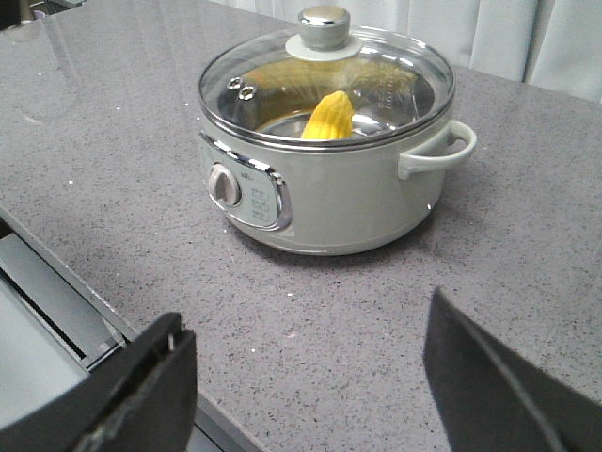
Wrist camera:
[request] Would you say the pot @ [345, 195] is narrower than 20 inches?
[A] No
[B] Yes
[reply] B
[request] Hey, in this wrist-cam shot, is the corn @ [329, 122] down or up from the pot @ [345, 195]?
[A] up
[B] down
[reply] A
